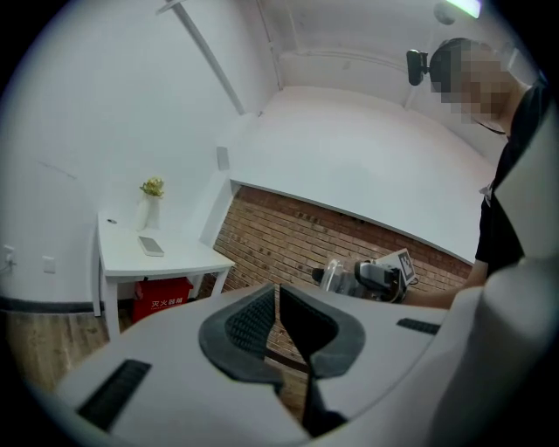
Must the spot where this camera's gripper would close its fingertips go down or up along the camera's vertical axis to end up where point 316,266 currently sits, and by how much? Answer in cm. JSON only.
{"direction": "down", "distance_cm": 29.1}

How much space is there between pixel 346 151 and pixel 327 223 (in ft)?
2.105

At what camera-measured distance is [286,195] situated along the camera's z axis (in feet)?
3.472

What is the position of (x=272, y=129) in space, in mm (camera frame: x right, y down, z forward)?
(-72, -964, 1200)

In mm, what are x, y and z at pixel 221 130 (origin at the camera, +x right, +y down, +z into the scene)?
(-537, -861, 1028)

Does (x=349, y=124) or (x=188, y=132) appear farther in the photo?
(x=349, y=124)

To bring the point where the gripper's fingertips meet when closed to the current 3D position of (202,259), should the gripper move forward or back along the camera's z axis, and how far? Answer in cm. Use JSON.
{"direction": "forward", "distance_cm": 60.3}

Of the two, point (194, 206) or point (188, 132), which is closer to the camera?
point (188, 132)

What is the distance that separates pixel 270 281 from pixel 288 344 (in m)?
0.569

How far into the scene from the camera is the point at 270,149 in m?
1.140

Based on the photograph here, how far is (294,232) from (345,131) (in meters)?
1.059

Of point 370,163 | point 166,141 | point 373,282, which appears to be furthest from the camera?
point 370,163

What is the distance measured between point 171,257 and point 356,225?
48.76 inches

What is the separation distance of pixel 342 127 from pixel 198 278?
6.801 feet

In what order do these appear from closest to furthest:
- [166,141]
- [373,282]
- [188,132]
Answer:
1. [373,282]
2. [166,141]
3. [188,132]

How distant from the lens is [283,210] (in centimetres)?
114.4

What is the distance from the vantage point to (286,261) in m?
1.041

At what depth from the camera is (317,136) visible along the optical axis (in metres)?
1.060

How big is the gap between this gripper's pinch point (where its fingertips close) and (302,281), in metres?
0.973

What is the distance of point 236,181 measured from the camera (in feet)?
3.860

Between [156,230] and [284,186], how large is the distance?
3.361ft

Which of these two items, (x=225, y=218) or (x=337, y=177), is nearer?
(x=337, y=177)

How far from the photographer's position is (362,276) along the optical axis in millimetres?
144

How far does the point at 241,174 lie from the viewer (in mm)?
1154

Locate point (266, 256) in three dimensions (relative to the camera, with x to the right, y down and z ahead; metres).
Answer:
(-0.103, 0.285, 1.089)

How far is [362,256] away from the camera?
90.9 centimetres

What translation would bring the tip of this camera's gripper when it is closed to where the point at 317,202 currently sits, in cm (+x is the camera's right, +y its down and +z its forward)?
(27.7, -20.5, 84.1)
